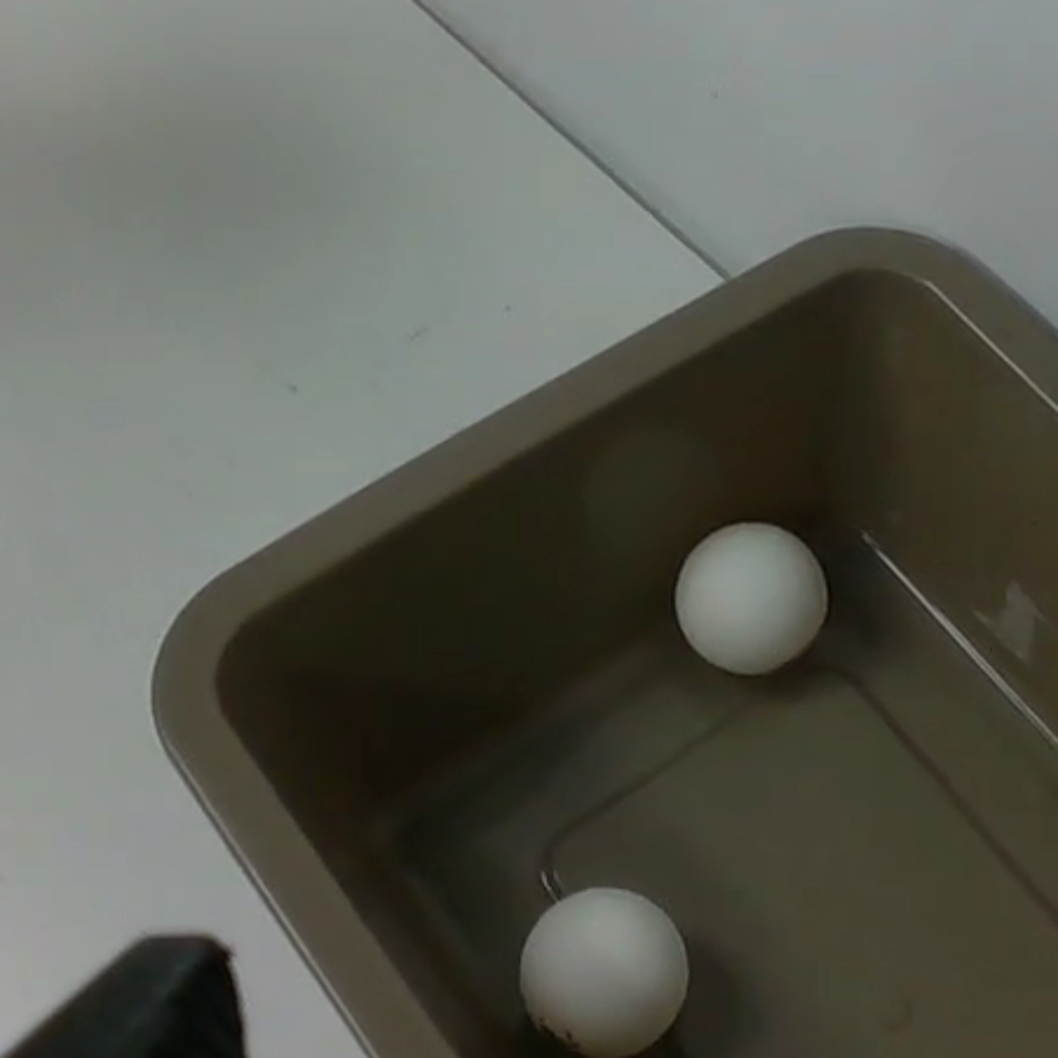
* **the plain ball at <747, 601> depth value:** 22in
